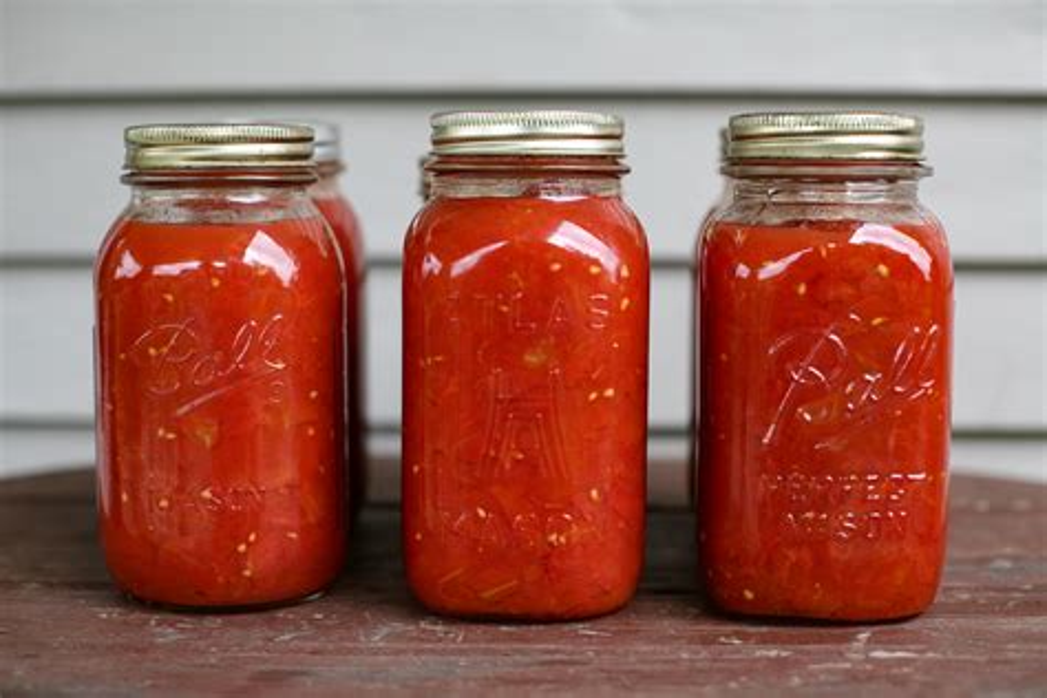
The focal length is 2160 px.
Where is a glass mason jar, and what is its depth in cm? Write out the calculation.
Location: (822, 374)
Edges: (822, 113), (822, 617)
Span in pixels = 617 - 113 = 504 px
True span: about 18.4 cm
Depth = focal length * true span / span in pixels = 2160 * 18.4 / 504 = 78.9 cm
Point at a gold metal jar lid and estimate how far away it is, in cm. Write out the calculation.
Location: (529, 133)
Edges: (434, 131), (621, 133)
Span in pixels = sqrt((621 - 434)^2 + (133 - 131)^2) = 187 px
True span: about 6.8 cm
Depth = focal length * true span / span in pixels = 2160 * 6.8 / 187 = 78.5 cm
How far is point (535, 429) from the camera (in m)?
0.785
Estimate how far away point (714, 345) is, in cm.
80.2
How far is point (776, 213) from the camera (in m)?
0.798
